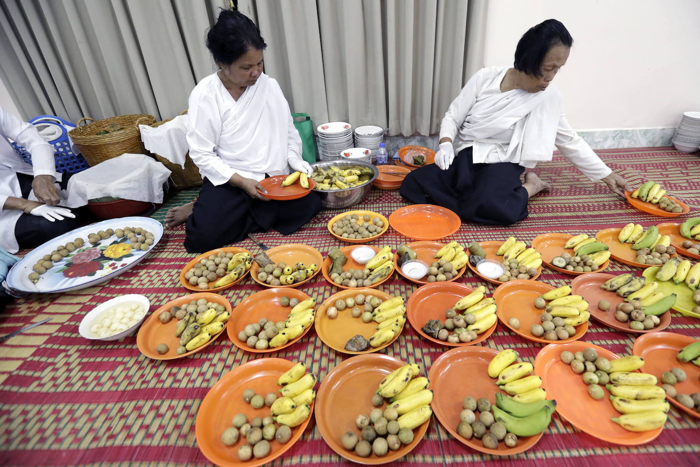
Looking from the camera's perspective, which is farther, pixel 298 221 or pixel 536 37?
pixel 298 221

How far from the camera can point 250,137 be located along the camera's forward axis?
2.87 m

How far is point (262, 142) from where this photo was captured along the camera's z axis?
2.93m

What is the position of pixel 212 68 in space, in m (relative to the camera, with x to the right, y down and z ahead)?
(-1.61, -1.93, 3.88)

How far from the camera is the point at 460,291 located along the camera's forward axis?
2.08 m

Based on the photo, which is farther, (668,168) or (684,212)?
(668,168)

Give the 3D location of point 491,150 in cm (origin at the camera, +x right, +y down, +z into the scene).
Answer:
(126, -74, 295)

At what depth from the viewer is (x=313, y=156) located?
14.0ft

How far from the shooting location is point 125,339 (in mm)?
2002

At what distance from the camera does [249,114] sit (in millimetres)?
2777

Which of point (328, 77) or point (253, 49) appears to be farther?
point (328, 77)

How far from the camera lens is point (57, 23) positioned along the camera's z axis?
12.3 feet

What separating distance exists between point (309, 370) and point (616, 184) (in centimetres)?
319

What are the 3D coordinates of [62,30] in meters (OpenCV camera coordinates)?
(-3.27, -2.31, 3.79)

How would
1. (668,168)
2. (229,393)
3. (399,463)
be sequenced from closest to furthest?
(399,463)
(229,393)
(668,168)

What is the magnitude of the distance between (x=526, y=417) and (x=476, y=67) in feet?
12.0

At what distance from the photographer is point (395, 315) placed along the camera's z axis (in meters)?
1.83

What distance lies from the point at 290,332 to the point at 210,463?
0.65 meters

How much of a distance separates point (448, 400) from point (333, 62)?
3.70 metres

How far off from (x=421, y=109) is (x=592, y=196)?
208cm

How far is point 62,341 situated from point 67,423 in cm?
67

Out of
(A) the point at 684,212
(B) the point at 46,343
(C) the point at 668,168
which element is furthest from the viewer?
(C) the point at 668,168

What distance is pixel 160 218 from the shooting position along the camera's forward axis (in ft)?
11.3
